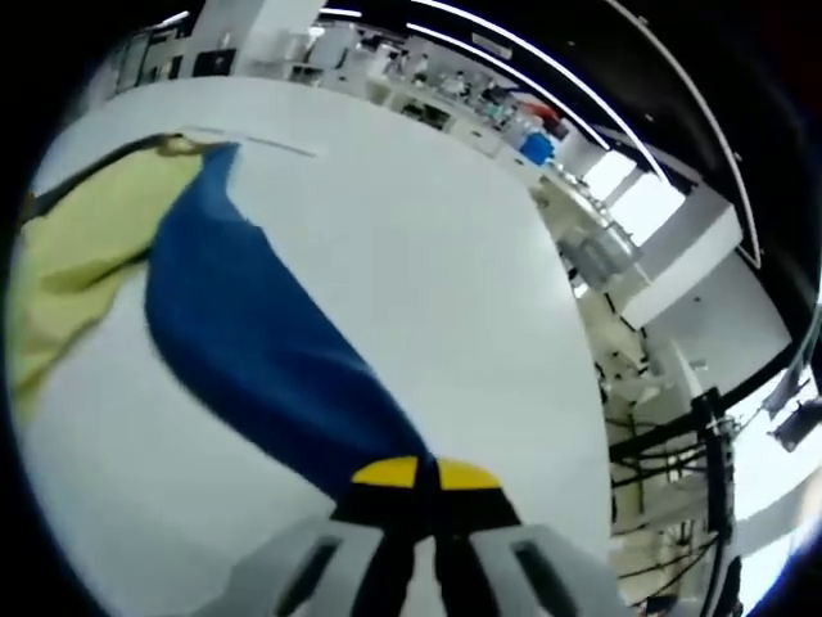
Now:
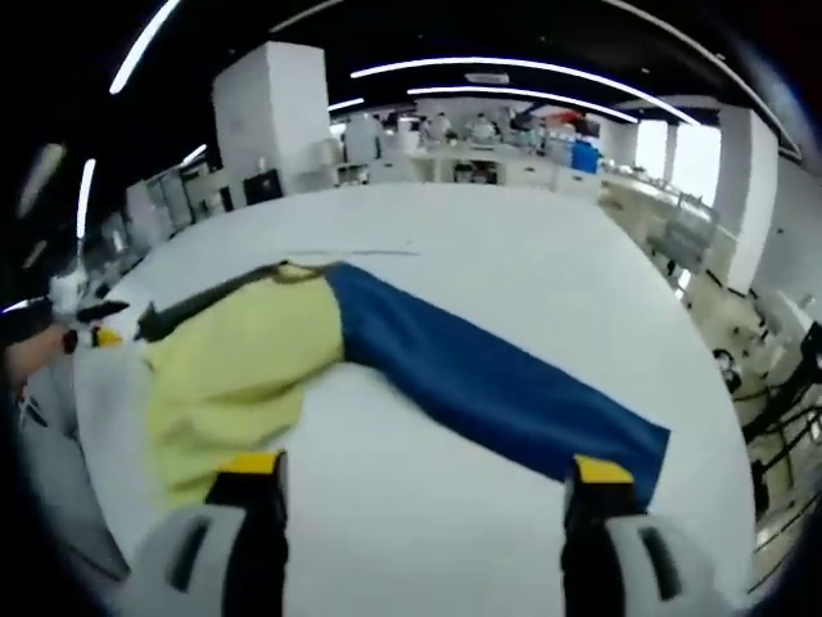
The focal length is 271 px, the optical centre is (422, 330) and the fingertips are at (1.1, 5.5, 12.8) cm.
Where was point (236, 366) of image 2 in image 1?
[82, 242]
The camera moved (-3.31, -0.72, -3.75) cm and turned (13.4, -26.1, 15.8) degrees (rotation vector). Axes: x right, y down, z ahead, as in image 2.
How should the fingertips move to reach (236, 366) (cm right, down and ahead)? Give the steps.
In image 1: (82, 242)
Lens distortion: too large to triangulate
Depth ≈ 22.3 cm
Right of the camera ≈ -18.6 cm
Down from the camera ≈ 3.6 cm
From the fingertips = (right, down, depth) - fingertips = (-18.6, 3.6, 22.3) - (1.1, 5.5, 12.8) = (-19.7, -1.9, 9.5) cm
Would the fingertips close on that exact spot? no
